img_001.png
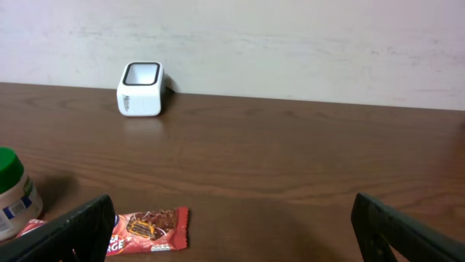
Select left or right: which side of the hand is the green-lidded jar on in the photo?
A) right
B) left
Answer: B) left
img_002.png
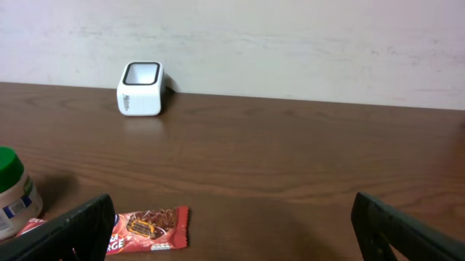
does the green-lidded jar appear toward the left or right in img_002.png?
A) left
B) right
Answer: A) left
